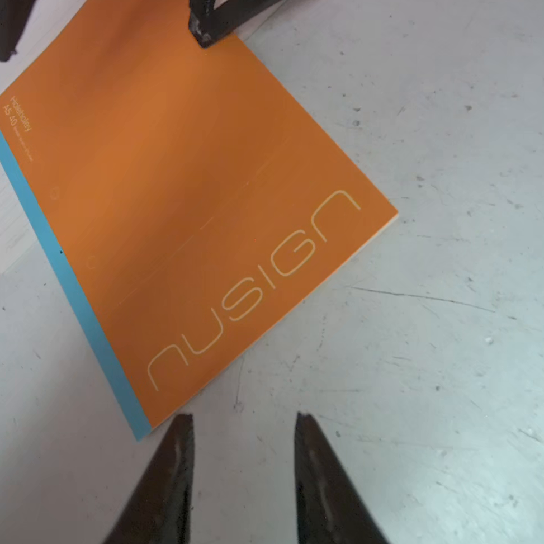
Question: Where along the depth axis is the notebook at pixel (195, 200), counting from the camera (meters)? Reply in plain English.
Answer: The camera is separated from the notebook at pixel (195, 200) by 0.189 m.

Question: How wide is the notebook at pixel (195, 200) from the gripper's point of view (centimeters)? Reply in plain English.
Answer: Side to side, the width of the notebook at pixel (195, 200) is about 15.3 cm.

